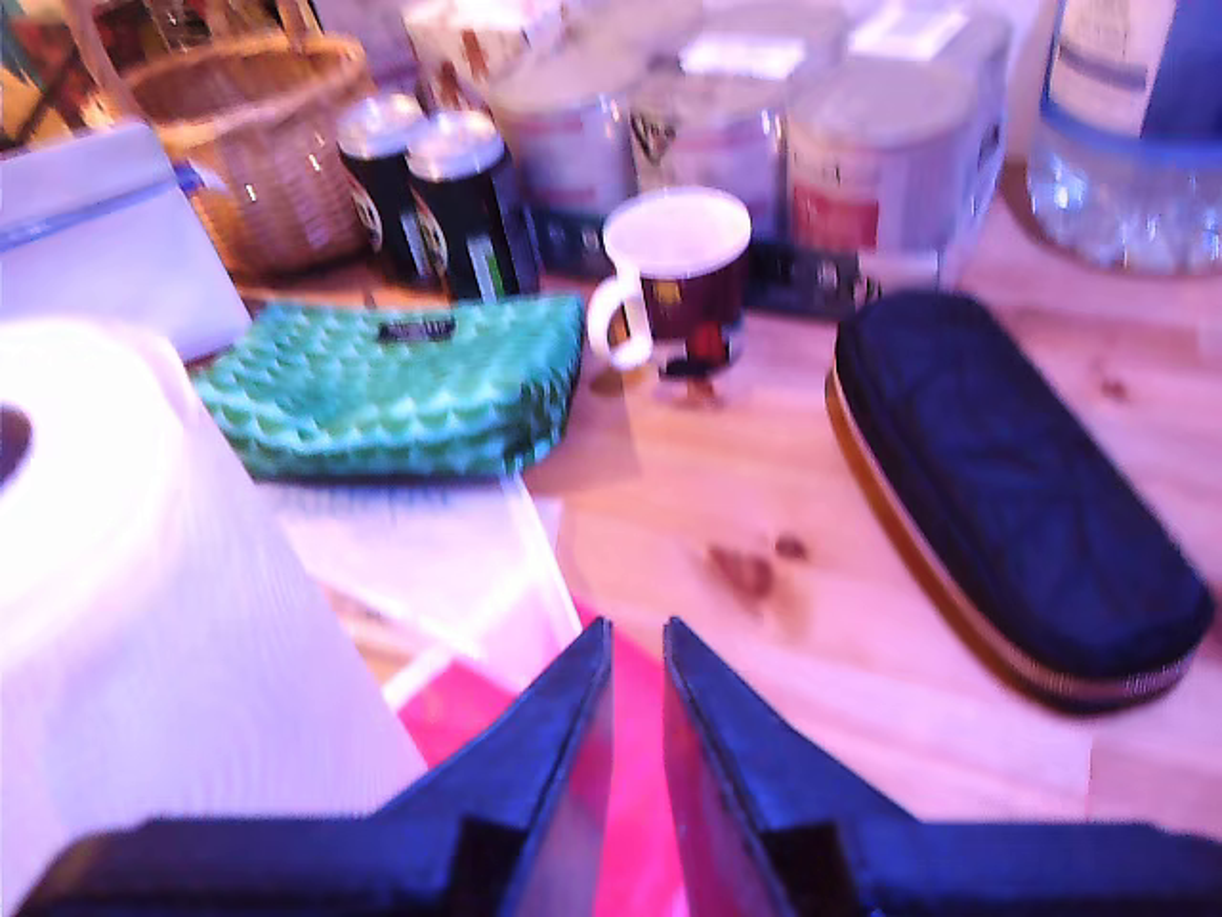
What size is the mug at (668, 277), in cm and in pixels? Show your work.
Real size ≈ 9.8 cm
Opposite edges: (661, 350), (677, 187)
Size in the image = √((677 − 661)² + (350 − 187)²) = 164 px
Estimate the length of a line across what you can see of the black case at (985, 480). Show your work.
Real size ≈ 22.6 cm
Opposite edges: (857, 315), (1152, 695)
Size in the image = √((1152 − 857)² + (695 − 315)²) = 481 px
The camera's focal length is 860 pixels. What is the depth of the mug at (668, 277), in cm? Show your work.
Depth = focal length × real size / size in the image = 860 × 9.8 / 164 = 51.4 cm
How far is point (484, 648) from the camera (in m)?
0.389
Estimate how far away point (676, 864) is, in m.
0.313
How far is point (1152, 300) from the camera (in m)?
0.509
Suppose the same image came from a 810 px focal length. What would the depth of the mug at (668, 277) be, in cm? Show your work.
Depth = focal length × real size / size in the image = 810 × 9.8 / 164 = 48.4 cm
